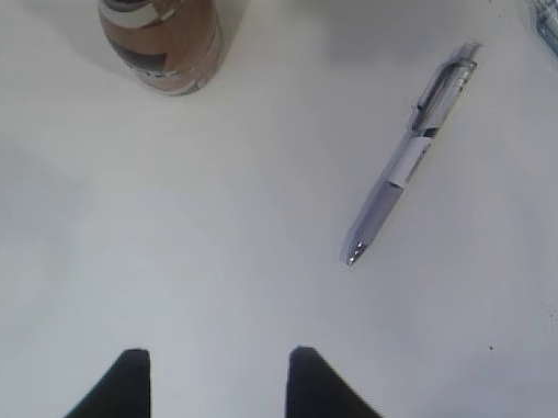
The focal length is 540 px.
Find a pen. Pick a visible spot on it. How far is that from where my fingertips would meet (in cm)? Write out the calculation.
Where the fingertips would meet: at (217, 387), depth: about 12.0 cm
Pen: at (444, 90), depth: about 32.1 cm
Forward = object depth - fingertip depth = 32.1 - 12.0 = 20.1 cm
Right of the fingertips: about 13.7 cm
Down from the fingertips: about -12.3 cm
Straight-line distance = sqrt(forward^2 + right^2 + down^2) = sqrt(20.1^2 + 13.7^2 + (-12.3)^2) = 27.3 cm
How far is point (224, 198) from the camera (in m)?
0.346
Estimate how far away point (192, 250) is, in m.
0.351
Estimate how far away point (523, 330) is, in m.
0.336
